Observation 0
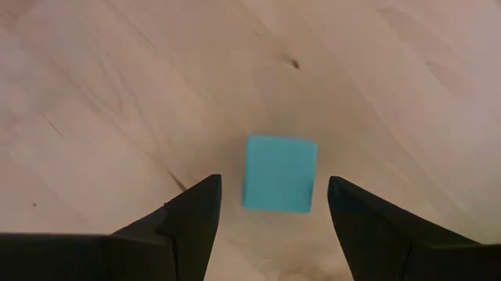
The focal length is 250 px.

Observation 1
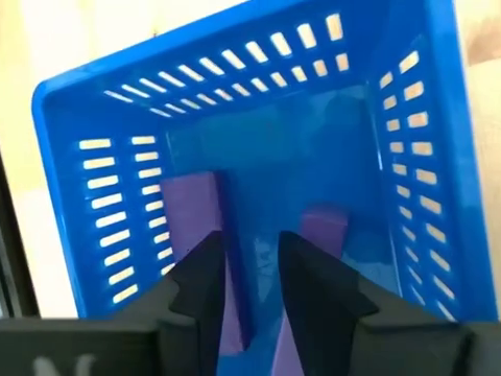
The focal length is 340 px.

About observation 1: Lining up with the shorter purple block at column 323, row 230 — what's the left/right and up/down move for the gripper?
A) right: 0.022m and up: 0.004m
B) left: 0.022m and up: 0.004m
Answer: A
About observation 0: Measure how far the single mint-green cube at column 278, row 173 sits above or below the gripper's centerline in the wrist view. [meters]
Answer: up: 0.005m
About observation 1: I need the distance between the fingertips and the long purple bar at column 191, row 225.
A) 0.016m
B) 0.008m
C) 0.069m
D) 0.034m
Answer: D
